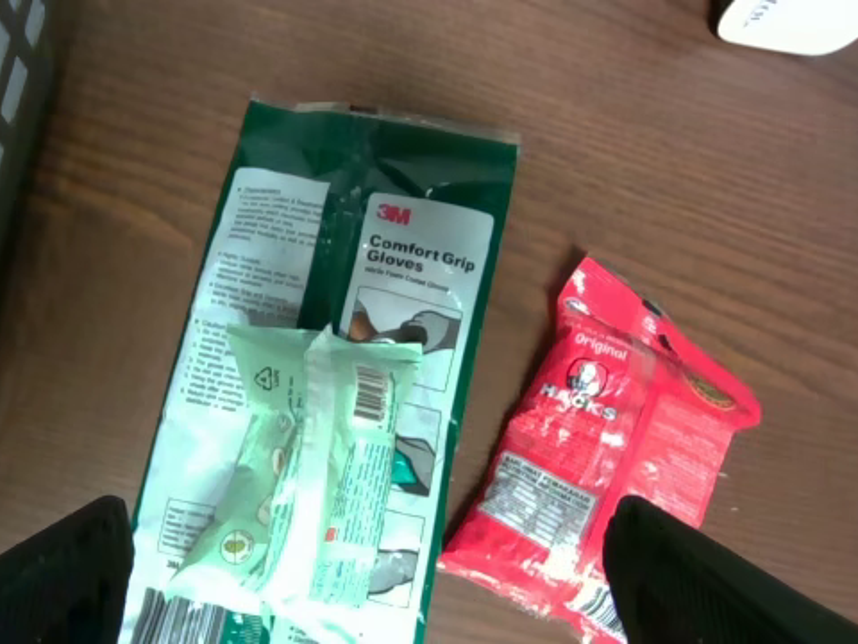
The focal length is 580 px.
To be level with the light green packet located at (281, 555), the gripper must still advance 85 millimeters.
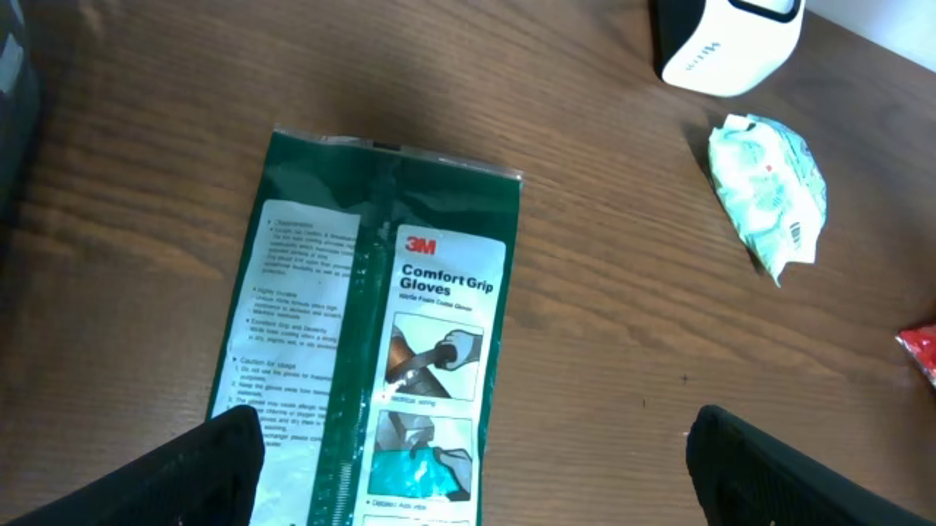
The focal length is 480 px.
To be level with the packet located at (361, 348), the gripper must still advance 118 millimeters.
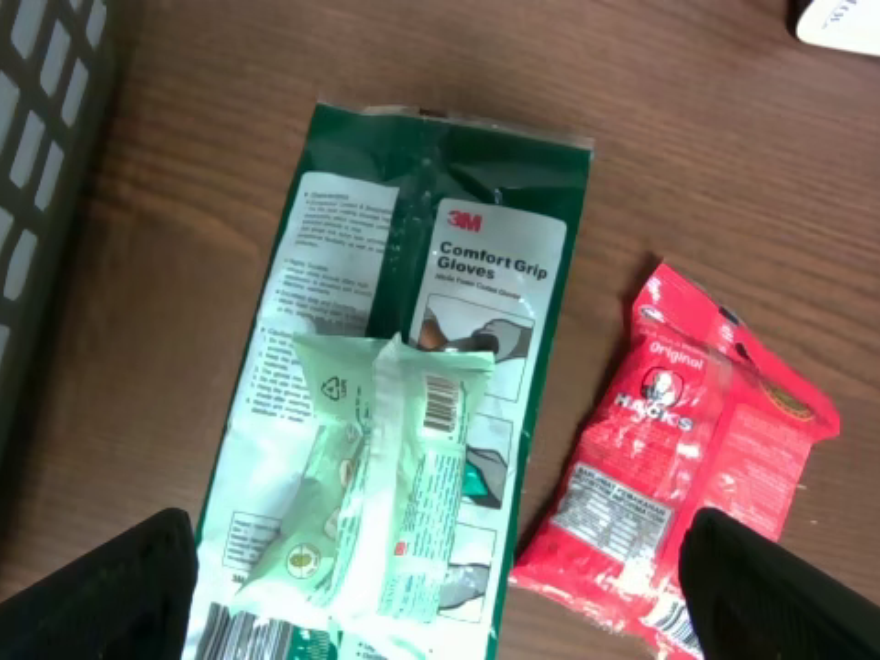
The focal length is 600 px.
To be level with the light green packet located at (349, 571), the gripper must still advance 85 millimeters.
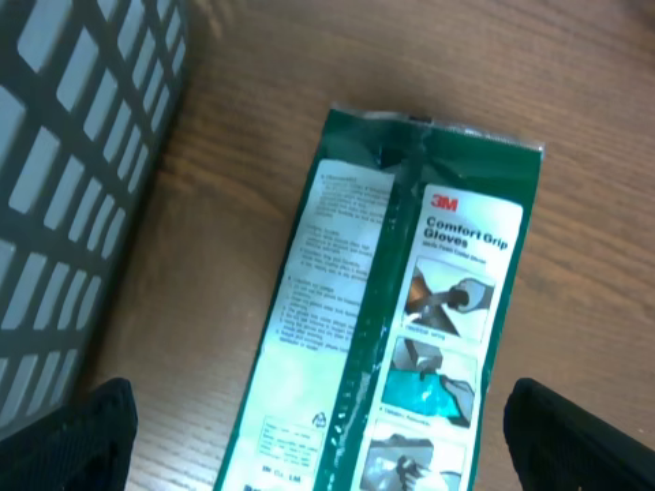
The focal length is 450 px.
To be level with the packet located at (360, 413), the gripper must still advance 108 millimeters.
